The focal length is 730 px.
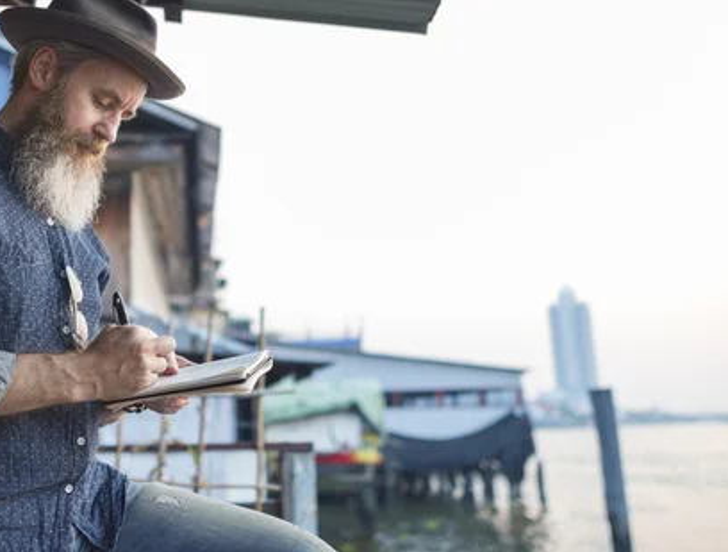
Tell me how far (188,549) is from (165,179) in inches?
421

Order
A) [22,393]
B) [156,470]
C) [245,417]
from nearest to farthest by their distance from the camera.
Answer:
[22,393], [156,470], [245,417]

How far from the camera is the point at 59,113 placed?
5.76 feet

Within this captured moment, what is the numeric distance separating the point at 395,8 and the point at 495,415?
37863 millimetres

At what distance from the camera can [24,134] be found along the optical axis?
1.76 metres

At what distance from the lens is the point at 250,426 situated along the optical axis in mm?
15026

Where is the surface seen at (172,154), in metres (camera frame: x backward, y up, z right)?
(-10.61, 1.79, -2.83)

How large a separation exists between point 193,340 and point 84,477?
1193 centimetres

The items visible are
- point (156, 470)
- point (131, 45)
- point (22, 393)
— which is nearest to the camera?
point (22, 393)

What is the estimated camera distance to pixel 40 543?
5.10 feet

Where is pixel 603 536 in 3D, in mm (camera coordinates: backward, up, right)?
(-25311, -8681, 8015)

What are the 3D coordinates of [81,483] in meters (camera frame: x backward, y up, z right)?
(-1.68, -0.47, -0.65)

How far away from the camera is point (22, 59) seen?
1.83 metres

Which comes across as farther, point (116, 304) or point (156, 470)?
point (156, 470)

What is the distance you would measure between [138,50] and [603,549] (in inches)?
953

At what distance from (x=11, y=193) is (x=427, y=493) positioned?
3552 centimetres

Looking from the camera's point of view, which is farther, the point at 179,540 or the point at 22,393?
the point at 179,540

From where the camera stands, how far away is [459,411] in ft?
130

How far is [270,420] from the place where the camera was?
23537mm

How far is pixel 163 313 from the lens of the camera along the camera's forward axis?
54.9ft

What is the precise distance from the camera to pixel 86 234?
1991 millimetres

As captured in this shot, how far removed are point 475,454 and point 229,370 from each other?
31260 millimetres

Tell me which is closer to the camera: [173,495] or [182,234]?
[173,495]
